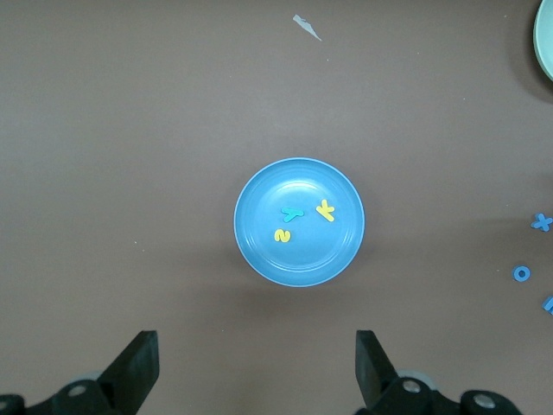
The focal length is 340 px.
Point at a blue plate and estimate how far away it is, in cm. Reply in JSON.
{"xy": [298, 213], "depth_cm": 52.1}
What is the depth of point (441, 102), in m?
0.51
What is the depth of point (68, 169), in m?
0.53
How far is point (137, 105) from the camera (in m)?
0.52
